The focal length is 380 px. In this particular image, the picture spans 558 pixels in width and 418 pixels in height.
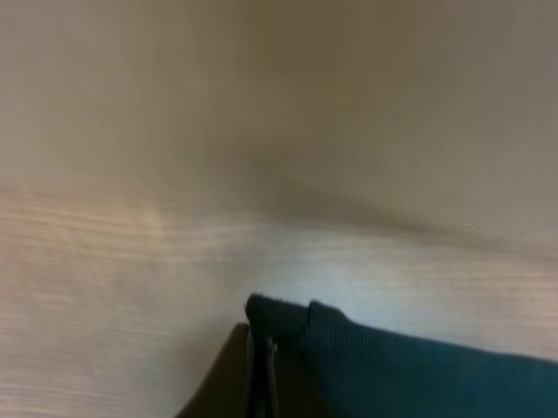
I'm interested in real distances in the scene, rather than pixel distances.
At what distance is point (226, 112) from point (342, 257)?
16.0 cm

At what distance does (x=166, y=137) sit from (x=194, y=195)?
0.195 ft

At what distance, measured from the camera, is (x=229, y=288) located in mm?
287

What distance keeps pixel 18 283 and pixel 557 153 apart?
1.489 feet

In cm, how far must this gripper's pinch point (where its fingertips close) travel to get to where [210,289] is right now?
19.9

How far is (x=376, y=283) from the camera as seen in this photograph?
296 millimetres

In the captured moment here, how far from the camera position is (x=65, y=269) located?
0.285 meters

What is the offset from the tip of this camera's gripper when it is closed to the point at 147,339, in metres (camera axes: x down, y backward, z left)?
(0.061, -0.175, 0.091)

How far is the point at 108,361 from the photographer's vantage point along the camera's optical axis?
262mm

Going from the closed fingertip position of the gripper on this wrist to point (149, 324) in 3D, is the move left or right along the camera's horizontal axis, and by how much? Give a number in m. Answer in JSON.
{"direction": "left", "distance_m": 0.091}

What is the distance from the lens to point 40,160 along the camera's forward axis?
31.5 centimetres

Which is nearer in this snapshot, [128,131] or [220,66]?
[128,131]

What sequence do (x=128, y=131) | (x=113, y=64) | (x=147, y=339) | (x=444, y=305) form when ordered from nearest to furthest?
(x=147, y=339) → (x=444, y=305) → (x=128, y=131) → (x=113, y=64)

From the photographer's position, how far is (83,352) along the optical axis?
0.264m

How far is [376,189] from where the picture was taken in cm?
31.5

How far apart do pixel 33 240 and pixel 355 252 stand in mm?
257

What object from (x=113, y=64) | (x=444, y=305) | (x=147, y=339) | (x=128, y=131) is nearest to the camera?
(x=147, y=339)

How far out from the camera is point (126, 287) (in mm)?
283

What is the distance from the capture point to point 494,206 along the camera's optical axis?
0.312m

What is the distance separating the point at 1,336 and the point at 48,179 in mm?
127

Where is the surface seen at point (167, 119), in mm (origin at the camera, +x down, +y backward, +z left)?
(-79, -329, 98)

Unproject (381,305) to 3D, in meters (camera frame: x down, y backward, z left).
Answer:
(0.074, -0.289, -0.078)

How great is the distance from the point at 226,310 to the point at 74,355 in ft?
0.367

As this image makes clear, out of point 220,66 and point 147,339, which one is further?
point 220,66

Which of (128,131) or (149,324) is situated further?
(128,131)

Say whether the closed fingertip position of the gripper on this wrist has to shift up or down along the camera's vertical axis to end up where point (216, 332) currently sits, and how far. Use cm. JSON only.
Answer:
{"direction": "down", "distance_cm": 5.7}

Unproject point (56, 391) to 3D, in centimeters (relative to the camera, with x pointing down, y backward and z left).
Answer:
(12.7, -25.3, 15.4)
